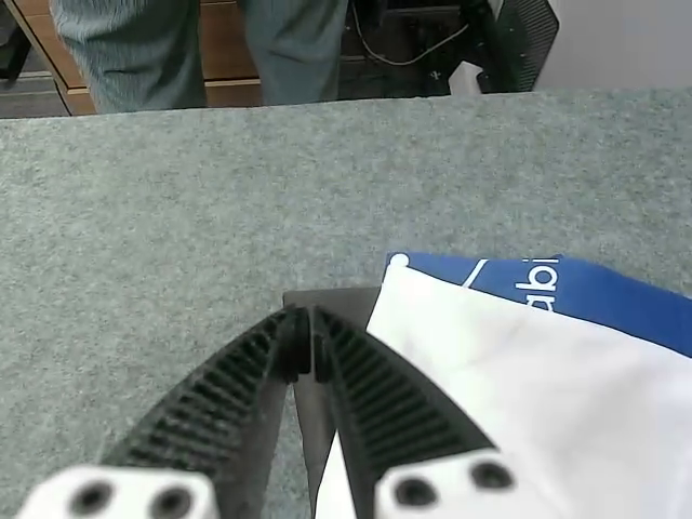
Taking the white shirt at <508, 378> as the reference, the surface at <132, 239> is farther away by 0.127 meters.
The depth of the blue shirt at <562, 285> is 0.244 meters.
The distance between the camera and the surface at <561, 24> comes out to 1.017 meters.
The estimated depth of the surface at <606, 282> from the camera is 0.241 meters.
